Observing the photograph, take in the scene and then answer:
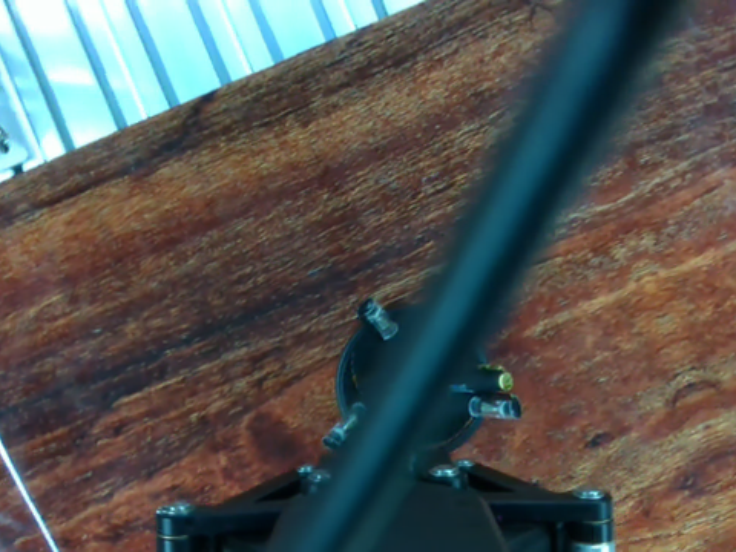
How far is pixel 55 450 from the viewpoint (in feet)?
1.654

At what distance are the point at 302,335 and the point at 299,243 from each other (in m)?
0.066

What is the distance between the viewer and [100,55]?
50.4cm

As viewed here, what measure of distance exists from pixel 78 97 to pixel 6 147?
63 mm

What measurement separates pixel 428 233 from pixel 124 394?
24.7cm

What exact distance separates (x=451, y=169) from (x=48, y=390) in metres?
0.329

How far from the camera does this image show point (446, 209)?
495 millimetres

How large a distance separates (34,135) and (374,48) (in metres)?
0.250

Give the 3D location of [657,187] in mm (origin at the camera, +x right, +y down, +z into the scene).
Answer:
(206, -63, 490)

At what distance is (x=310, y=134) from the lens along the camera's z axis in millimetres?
497

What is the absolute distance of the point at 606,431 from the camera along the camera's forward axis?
0.493 meters

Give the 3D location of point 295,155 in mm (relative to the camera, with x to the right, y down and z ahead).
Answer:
(-52, -86, 497)

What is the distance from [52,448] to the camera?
1.654 ft

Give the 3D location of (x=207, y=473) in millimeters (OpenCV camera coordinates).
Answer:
(-115, 142, 502)

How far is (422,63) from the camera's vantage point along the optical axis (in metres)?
0.494

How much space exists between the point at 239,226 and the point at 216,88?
100 millimetres

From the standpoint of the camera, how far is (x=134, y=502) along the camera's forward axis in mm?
503

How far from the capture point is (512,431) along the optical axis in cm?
49.5
